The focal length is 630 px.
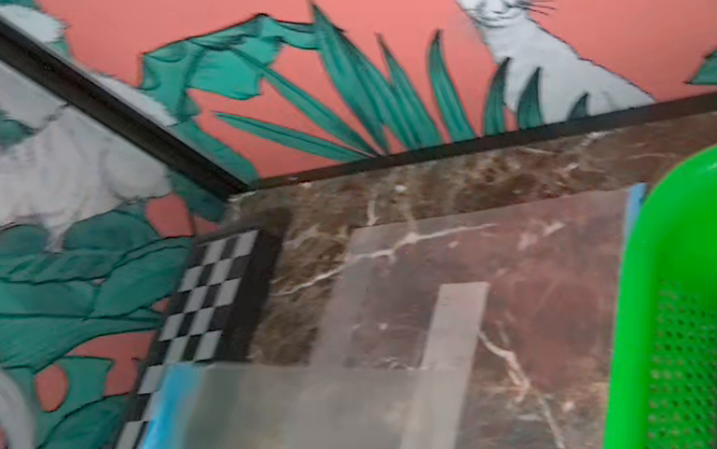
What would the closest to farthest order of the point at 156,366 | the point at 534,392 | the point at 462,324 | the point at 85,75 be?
the point at 534,392 < the point at 462,324 < the point at 156,366 < the point at 85,75

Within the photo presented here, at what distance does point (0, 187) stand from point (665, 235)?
710mm

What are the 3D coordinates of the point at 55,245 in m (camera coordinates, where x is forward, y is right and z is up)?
(0.820, -0.320, -0.019)

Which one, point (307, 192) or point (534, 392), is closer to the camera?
point (534, 392)

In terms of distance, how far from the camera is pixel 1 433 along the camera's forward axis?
0.778m

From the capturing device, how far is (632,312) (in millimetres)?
311

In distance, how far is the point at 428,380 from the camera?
517 millimetres

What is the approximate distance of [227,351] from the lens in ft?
2.291

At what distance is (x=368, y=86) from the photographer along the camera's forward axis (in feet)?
2.128

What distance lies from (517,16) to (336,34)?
18.1cm

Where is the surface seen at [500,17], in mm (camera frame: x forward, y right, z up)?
(502, 118, 160)

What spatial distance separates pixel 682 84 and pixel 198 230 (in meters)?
0.662

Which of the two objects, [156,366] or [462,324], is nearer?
[462,324]

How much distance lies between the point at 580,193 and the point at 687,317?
0.583 feet

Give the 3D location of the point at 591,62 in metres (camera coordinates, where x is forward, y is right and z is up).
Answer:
(0.501, 0.198, 0.129)

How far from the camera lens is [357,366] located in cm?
58.4

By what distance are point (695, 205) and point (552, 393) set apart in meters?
0.174

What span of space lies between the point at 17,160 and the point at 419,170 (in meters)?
0.444

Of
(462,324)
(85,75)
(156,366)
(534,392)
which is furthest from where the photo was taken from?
(85,75)

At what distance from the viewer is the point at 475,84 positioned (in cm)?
58.2

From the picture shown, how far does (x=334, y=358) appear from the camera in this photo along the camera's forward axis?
0.612 meters

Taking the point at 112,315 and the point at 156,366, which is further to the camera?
the point at 112,315

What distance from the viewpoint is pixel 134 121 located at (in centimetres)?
86.2
